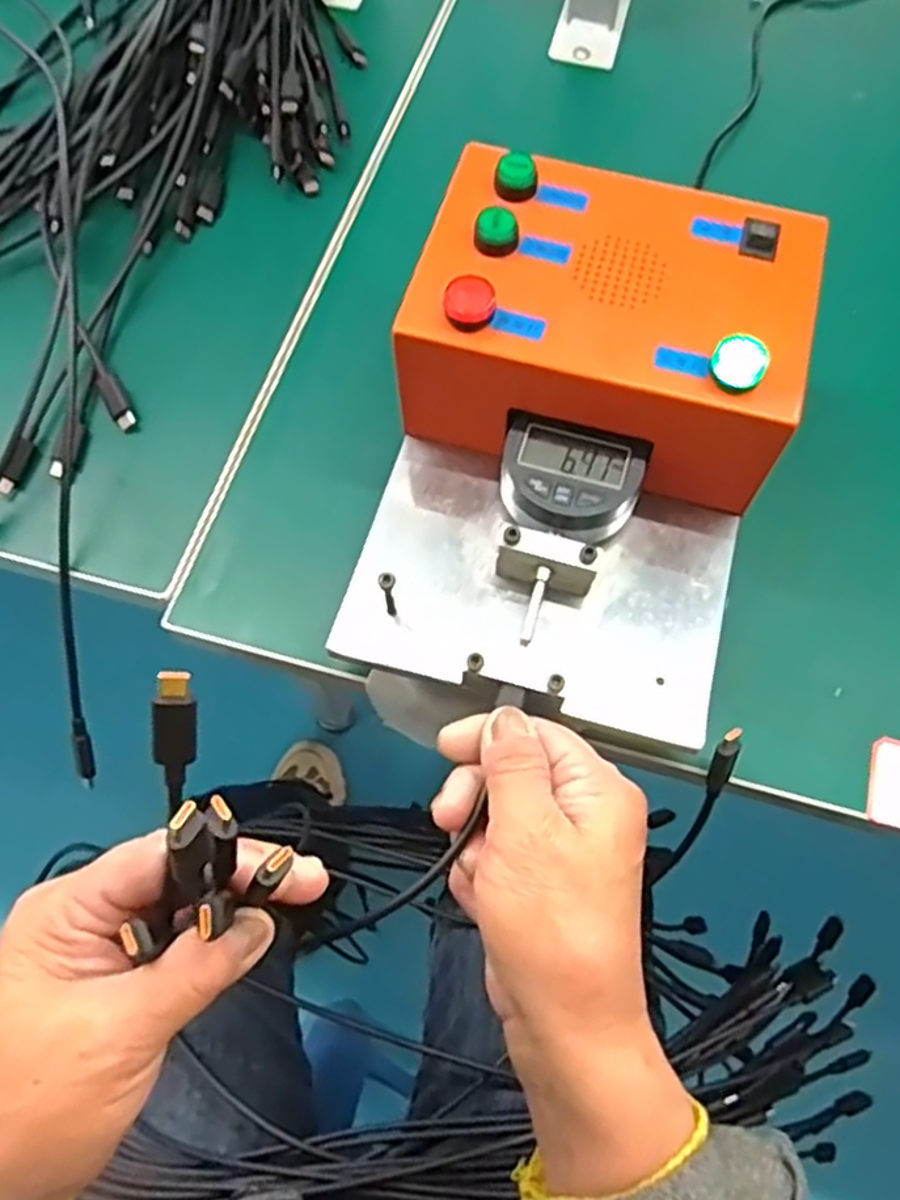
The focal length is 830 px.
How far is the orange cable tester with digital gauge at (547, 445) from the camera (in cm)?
33.8
